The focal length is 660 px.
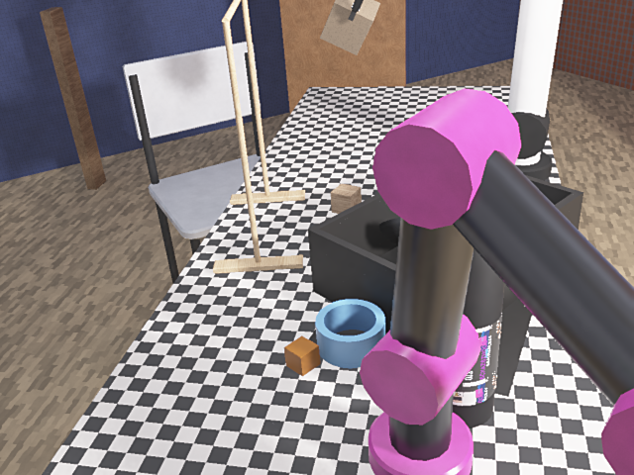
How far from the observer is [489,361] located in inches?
30.30

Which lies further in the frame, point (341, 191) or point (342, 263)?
point (341, 191)

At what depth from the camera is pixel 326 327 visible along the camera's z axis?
968 mm

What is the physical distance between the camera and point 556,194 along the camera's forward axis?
110.4 cm

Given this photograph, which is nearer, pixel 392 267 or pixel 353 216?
pixel 392 267

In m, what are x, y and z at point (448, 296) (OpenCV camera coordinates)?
(0.123, 0.055, 0.614)

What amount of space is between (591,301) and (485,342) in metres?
0.280

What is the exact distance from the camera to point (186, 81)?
2069mm

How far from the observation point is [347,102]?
6.347 ft

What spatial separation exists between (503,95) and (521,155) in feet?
1.940

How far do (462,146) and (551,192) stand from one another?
0.665 metres

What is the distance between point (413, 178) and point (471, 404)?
37.0 centimetres

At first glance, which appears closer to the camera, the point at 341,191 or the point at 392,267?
the point at 392,267

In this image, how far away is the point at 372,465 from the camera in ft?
2.481

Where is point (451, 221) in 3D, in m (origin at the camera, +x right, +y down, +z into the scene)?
(0.110, -0.013, 0.538)

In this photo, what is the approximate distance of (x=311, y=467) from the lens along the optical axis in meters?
0.778

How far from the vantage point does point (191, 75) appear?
6.786ft
